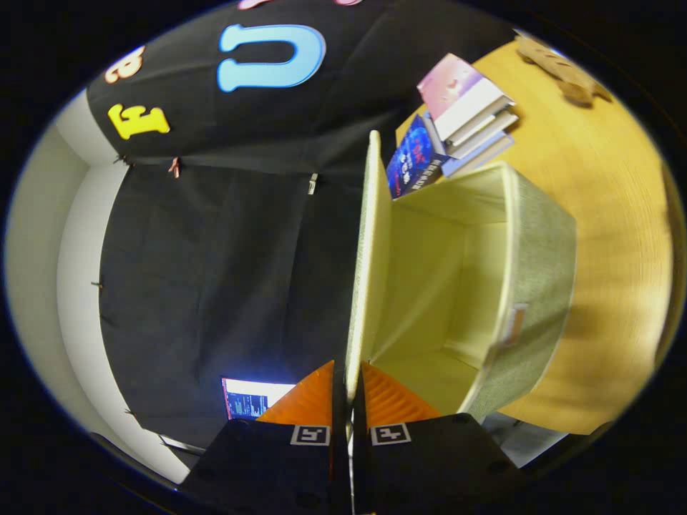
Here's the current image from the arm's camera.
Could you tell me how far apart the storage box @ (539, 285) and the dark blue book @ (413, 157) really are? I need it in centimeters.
43.8 centimetres.
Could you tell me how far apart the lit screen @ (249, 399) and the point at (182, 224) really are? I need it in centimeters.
87.4 centimetres.
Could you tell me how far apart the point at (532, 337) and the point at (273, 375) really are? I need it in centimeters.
100.7 centimetres.
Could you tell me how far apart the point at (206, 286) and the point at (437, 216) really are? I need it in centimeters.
89.8 centimetres.
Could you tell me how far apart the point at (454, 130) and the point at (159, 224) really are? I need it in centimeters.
110.8 centimetres.
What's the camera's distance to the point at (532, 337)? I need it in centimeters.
13.8 centimetres.
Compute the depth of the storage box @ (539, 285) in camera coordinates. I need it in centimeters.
13.4 centimetres.
